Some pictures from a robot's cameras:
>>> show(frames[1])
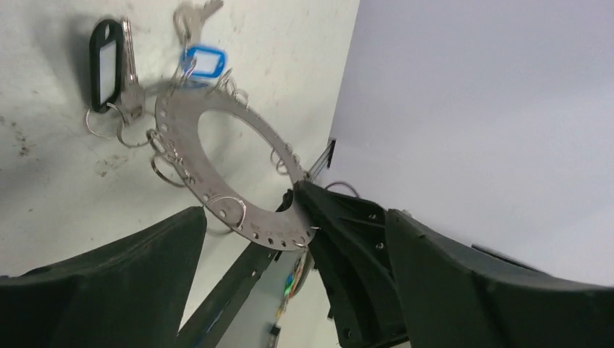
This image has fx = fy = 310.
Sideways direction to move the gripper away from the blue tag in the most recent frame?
right
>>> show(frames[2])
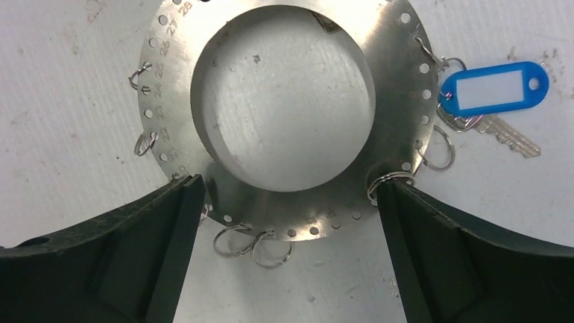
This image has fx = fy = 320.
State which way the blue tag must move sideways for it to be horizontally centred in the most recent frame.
left
